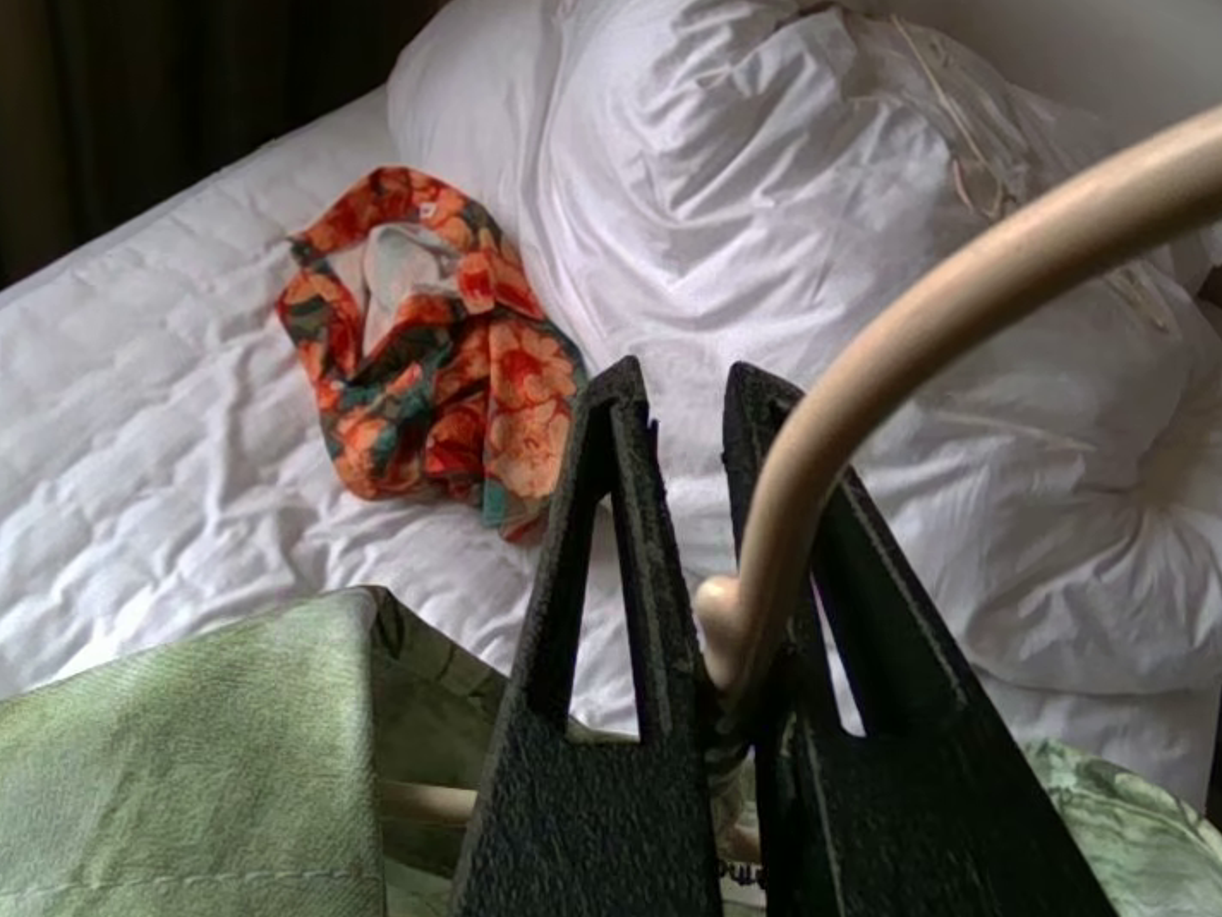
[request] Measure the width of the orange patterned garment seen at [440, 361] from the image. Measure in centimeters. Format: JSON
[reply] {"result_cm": 22.7}
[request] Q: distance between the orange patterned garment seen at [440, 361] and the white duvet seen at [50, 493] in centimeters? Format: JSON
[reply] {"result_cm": 33.3}
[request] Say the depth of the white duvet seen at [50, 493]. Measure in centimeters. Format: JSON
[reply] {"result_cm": 89.6}
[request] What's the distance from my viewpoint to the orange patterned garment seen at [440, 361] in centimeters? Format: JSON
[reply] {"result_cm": 96.0}
